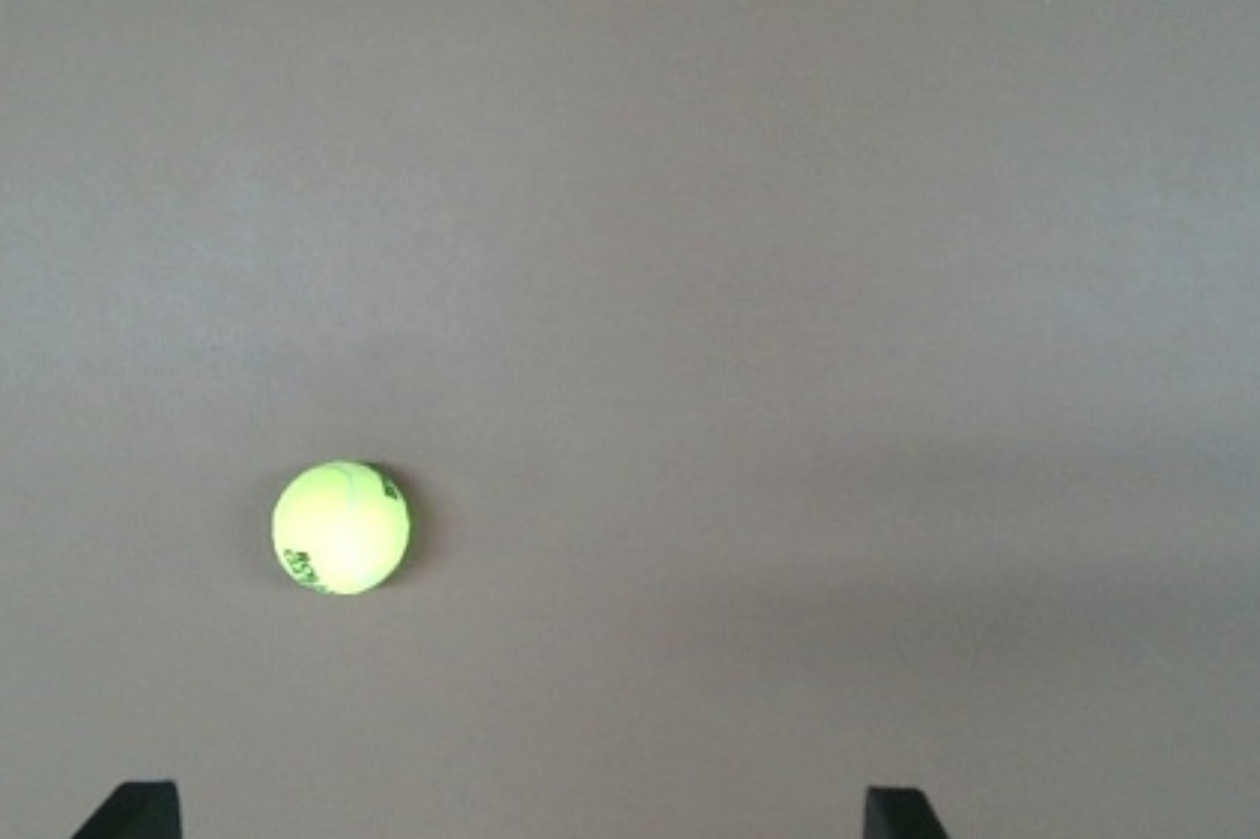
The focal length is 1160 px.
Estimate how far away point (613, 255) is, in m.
0.618
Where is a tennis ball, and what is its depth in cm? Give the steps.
Pixel: (341, 524)
Endpoints: (273, 526), (407, 526)
Size in the image = 407 - 273 = 134 px
True size: about 6.6 cm
Depth = focal length * true size / size in the image = 1160 * 6.6 / 134 = 57.1 cm
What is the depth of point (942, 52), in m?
0.611
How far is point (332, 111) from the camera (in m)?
0.613
